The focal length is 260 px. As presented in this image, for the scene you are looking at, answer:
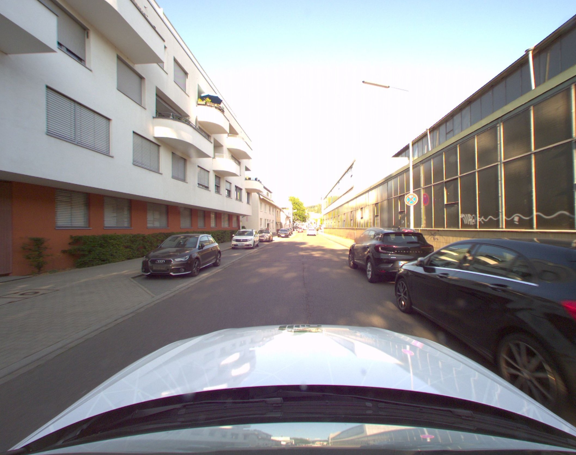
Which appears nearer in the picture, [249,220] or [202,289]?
[202,289]

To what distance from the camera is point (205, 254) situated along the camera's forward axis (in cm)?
988

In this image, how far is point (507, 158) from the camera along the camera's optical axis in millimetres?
7116

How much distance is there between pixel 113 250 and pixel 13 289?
5.21 meters

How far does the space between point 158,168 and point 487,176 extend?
1503cm

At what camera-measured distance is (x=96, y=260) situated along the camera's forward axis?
37.1 ft

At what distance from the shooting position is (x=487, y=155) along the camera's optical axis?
7945 millimetres

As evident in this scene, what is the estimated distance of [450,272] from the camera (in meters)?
3.39

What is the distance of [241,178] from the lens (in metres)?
30.7

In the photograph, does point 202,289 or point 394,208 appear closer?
point 202,289

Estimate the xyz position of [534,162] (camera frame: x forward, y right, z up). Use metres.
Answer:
(6.38, 6.17, 1.60)

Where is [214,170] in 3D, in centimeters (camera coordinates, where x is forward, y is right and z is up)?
(2227, -614, 471)

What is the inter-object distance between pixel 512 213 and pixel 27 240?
604 inches

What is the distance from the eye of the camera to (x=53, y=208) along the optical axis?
406 inches

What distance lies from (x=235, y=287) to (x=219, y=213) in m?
21.7

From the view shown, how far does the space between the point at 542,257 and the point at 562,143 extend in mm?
5493

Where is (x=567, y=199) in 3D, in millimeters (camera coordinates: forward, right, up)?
(5528, 6088, 608)

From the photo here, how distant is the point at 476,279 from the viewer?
111 inches

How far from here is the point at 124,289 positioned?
279 inches

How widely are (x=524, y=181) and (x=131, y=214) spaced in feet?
54.7

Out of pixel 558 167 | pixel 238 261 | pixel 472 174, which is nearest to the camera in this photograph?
pixel 558 167

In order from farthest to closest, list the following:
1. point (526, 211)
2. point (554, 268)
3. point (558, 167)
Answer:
point (526, 211), point (558, 167), point (554, 268)
